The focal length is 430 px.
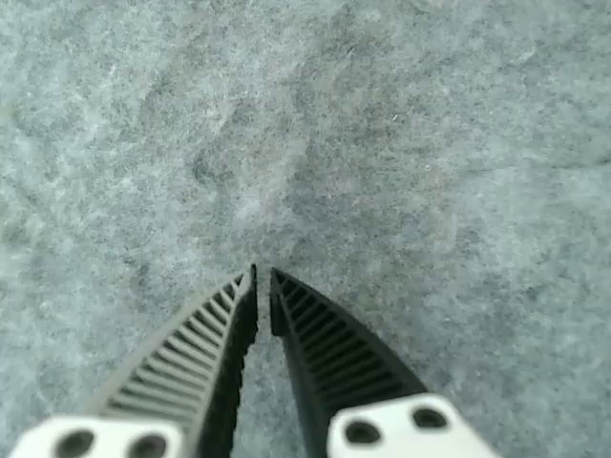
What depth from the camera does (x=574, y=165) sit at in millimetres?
149

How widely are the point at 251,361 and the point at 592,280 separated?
0.370 ft

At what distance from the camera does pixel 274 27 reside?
16.2cm

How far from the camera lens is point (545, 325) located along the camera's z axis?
0.137 meters

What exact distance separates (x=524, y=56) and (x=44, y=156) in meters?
0.176

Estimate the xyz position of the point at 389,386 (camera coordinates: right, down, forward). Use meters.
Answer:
(0.017, 0.031, 0.086)

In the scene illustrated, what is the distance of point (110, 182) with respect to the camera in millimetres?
150

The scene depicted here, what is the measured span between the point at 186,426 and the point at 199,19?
14.5 cm

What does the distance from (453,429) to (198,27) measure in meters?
0.157

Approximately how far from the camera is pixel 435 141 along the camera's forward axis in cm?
15.1

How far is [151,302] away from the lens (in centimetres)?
14.1

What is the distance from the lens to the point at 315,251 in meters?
0.143

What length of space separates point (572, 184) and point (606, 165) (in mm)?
15

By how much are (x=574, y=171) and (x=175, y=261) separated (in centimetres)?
13.9

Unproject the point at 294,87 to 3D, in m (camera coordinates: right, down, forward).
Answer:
(-0.003, -0.052, 0.157)

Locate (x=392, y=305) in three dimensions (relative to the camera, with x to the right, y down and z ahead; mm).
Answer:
(29, 24, 139)

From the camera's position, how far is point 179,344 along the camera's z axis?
0.098m

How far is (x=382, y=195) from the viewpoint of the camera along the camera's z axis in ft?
0.483
